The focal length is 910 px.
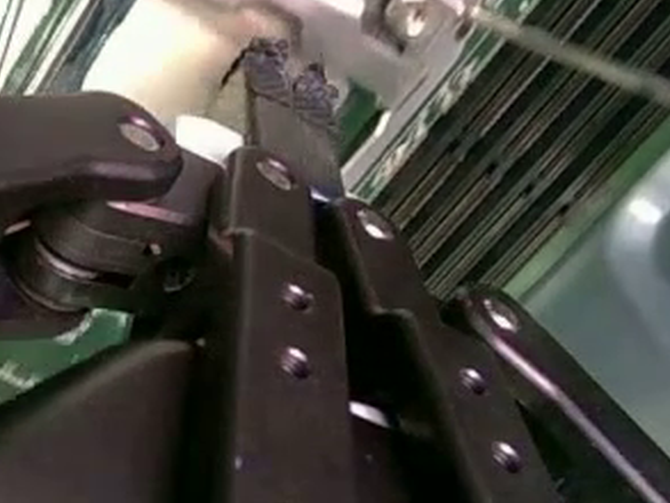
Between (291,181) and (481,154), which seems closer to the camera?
(291,181)

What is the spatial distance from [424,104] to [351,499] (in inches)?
4.60

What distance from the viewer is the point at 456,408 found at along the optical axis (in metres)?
0.092

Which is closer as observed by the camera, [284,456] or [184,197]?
[284,456]

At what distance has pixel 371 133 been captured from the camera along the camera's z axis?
17.1 centimetres

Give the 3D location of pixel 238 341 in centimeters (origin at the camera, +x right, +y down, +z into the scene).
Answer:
(-0.9, 0.8, 8.2)

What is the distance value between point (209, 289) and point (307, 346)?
15 millimetres

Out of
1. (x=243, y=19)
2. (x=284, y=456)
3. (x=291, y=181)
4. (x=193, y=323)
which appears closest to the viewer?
(x=284, y=456)

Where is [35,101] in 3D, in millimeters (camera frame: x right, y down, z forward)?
(-36, -18, 104)

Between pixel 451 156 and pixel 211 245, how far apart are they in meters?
0.091

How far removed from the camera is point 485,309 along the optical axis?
0.409ft

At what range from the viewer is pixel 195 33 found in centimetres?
15.4

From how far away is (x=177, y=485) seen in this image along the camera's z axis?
0.072 metres

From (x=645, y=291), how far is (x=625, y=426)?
8.3cm

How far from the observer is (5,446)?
0.066 metres

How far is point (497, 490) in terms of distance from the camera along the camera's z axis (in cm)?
8.3

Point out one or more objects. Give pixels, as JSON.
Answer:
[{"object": "thin metal locking lever", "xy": [657, 97]}]

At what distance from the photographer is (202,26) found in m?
0.154
